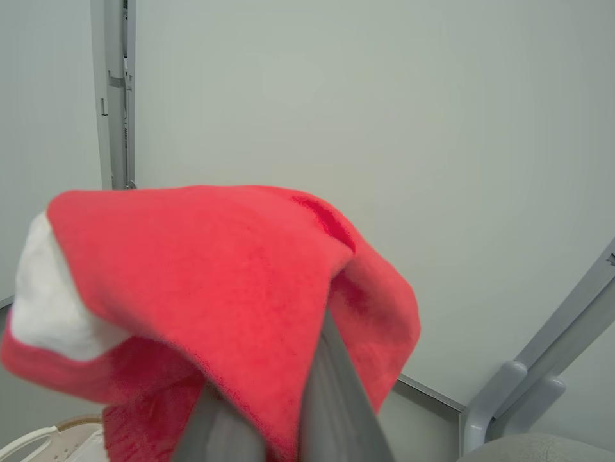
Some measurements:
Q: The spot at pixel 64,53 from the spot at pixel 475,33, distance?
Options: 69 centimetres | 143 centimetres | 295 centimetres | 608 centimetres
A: 69 centimetres
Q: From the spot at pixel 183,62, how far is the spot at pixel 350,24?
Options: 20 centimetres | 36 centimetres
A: 36 centimetres
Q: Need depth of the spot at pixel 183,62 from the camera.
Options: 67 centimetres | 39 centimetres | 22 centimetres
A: 67 centimetres
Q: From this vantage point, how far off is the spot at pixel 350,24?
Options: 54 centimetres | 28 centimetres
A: 54 centimetres
